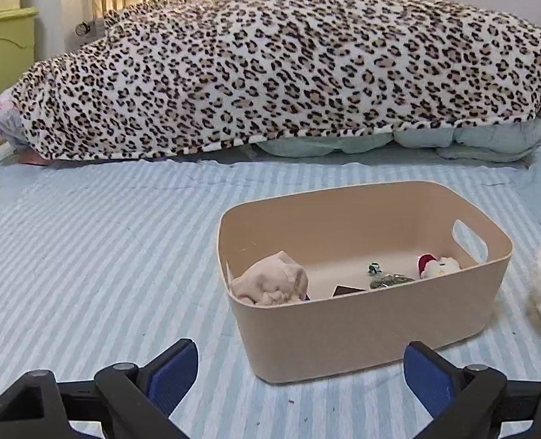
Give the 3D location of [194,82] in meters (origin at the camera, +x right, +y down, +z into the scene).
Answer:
(-0.164, -0.291, 0.791)

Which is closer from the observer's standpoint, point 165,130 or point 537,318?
point 537,318

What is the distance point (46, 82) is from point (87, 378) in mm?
821

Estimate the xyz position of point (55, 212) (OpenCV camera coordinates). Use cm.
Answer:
(-42.9, -2.1, 70.4)

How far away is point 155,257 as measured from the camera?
56.7 centimetres

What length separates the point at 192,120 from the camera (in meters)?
0.82

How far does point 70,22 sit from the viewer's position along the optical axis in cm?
139.3

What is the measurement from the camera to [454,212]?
0.47 metres

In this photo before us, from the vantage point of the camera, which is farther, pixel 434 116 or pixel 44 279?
pixel 434 116

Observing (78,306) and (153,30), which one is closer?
(78,306)

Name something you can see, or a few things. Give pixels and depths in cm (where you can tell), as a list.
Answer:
- small dark box [347,290]
- pinkish soft toy [270,278]: 36.5 cm
- greenish packet [388,279]

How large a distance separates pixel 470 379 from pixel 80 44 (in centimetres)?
180.1

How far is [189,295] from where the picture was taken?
0.49 metres

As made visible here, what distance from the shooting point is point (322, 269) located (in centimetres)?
53.0

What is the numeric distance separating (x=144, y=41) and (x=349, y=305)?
2.706 ft

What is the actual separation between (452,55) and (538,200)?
346mm

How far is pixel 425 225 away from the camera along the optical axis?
1.700ft

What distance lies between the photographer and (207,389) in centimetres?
36.9
